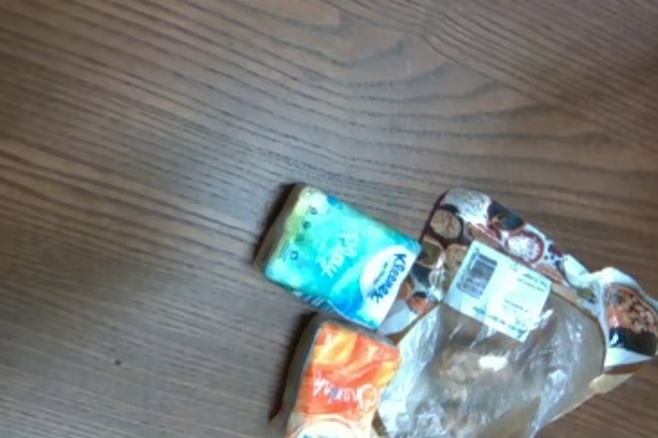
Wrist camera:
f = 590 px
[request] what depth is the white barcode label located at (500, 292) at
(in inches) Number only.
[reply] 13
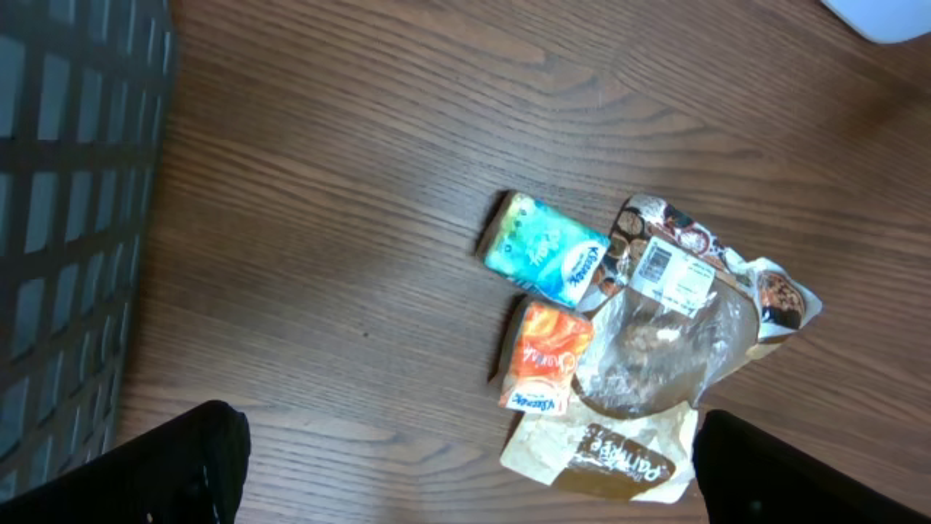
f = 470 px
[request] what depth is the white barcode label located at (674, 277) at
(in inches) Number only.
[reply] 13
